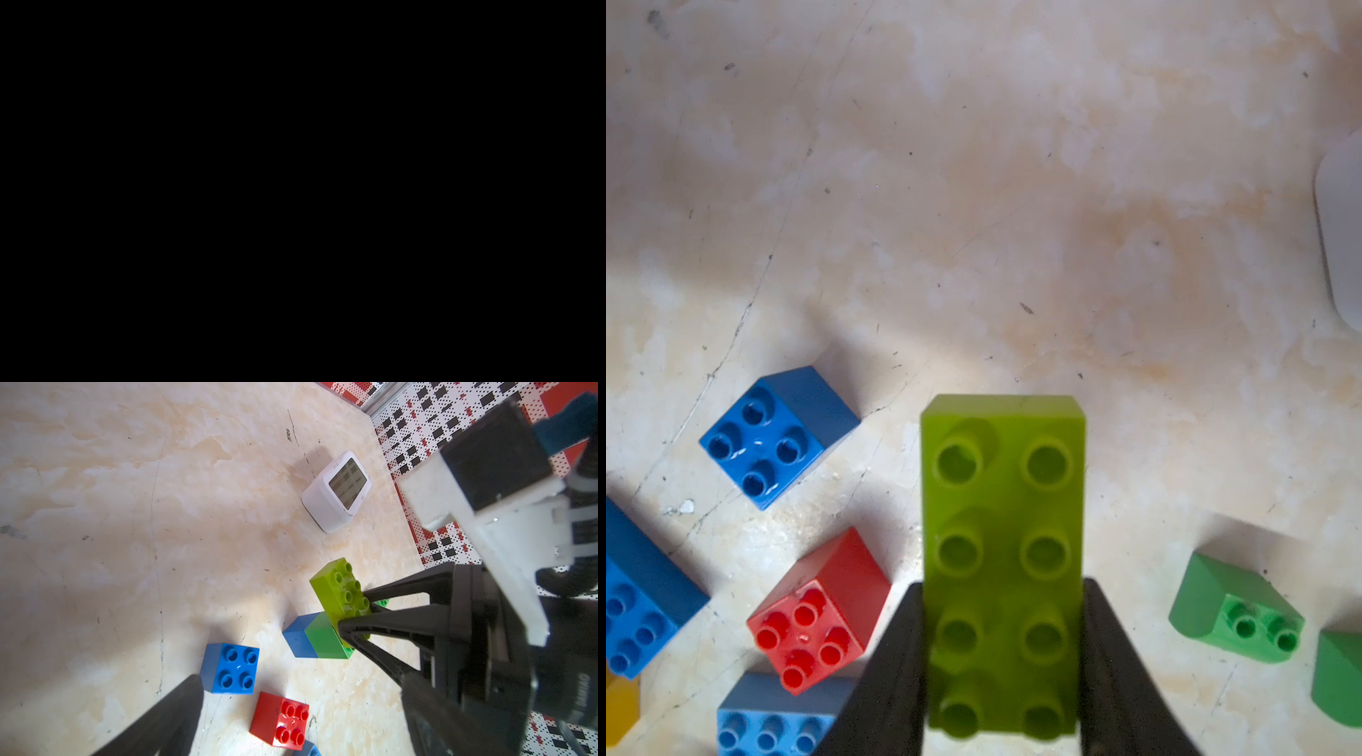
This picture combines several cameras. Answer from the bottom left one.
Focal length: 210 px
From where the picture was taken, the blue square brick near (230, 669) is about fifteen centimetres away.
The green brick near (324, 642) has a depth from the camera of twenty centimetres.
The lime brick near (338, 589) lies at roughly sixteen centimetres from the camera.
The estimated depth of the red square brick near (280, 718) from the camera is seventeen centimetres.
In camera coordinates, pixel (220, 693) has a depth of fifteen centimetres.
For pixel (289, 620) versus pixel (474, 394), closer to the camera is pixel (289, 620).
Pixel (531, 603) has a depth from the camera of nine centimetres.
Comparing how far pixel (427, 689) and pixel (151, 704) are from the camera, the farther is pixel (151, 704).
